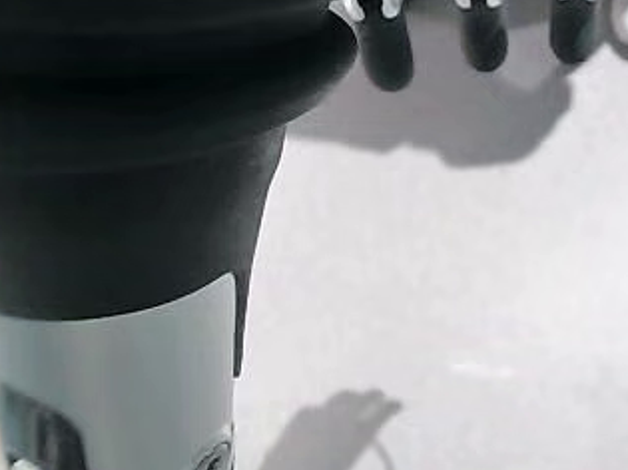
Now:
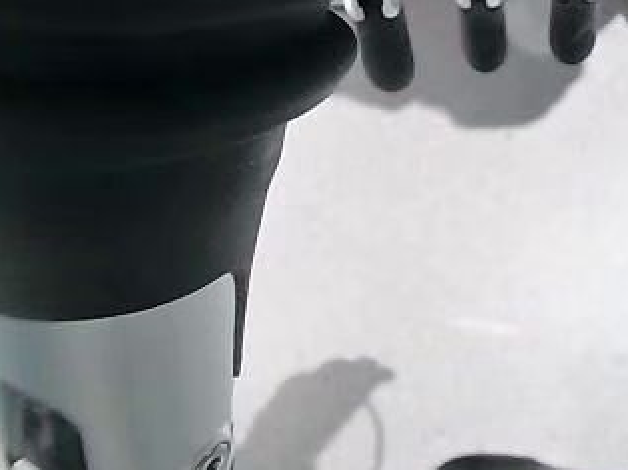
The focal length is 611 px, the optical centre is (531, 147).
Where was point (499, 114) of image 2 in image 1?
[491, 152]
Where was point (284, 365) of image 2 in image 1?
[288, 414]
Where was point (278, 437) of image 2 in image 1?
out of view
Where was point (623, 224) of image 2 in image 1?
[624, 254]
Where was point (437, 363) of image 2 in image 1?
[444, 410]
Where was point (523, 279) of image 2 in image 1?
[526, 317]
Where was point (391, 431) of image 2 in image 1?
out of view
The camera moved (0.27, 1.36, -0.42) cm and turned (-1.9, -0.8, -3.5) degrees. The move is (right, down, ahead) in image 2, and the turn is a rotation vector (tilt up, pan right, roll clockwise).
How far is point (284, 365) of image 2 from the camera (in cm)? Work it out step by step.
Match in image 1: (288, 414)
Lens distortion: small
Without the rotation = (288, 414) rotated by (1.9, 0.8, 3.5) degrees = (286, 374)
Disparity in y = 374 - 365 = 9 px, too small to triangulate
Estimated depth ≈ 57.3 cm
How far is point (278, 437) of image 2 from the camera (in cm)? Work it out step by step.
Match in image 1: out of view, so can't triangulate
Estimated depth ≈ 55.7 cm
